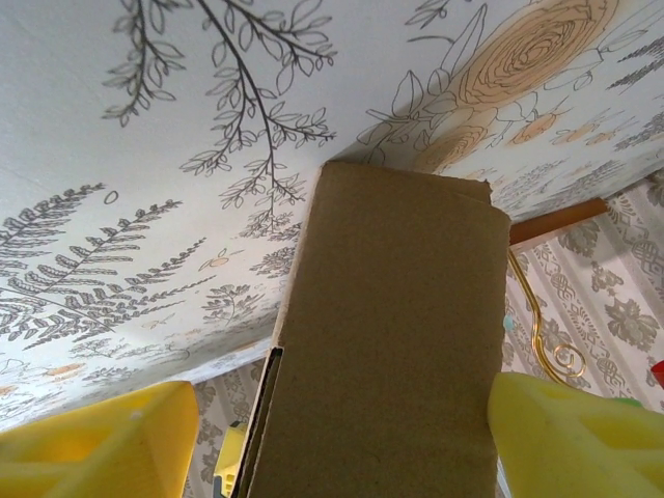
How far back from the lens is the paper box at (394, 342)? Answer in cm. 9.5 cm.
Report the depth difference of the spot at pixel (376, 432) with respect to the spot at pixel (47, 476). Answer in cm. 3.2 cm.
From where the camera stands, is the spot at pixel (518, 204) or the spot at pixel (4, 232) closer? The spot at pixel (4, 232).
